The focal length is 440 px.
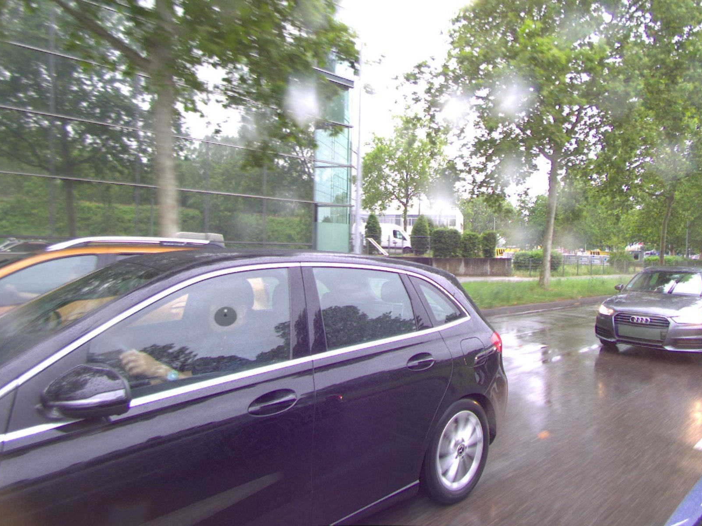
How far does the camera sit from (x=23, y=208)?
14461mm

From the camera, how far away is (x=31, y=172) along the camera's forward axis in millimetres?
14527

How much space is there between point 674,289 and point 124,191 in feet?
54.6

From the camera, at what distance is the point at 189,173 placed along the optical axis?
17572 millimetres

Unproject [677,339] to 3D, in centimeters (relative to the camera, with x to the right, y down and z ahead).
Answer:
(482, 109, 623)

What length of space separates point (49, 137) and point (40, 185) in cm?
154

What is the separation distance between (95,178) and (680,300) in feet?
55.8

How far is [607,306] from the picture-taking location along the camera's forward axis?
288 inches

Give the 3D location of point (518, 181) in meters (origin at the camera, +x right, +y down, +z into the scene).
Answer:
(7.64, -3.56, 19.46)

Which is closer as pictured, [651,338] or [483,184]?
[651,338]

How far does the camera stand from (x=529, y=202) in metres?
47.9

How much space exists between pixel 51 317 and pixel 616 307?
24.8ft

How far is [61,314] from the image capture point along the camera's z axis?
2692 mm

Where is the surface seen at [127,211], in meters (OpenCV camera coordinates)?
(-8.11, -1.80, 16.23)

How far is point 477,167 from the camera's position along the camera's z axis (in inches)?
735

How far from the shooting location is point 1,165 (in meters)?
14.1

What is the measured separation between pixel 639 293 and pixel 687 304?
633 mm

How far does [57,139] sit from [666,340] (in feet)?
57.6

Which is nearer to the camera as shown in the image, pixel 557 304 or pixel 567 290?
pixel 557 304

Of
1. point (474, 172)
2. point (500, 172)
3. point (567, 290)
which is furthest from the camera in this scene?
point (500, 172)

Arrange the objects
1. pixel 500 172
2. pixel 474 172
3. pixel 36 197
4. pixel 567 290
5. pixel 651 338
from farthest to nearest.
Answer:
pixel 500 172 → pixel 474 172 → pixel 567 290 → pixel 36 197 → pixel 651 338

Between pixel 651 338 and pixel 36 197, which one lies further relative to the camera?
pixel 36 197

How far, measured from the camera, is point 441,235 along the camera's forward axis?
88.7ft
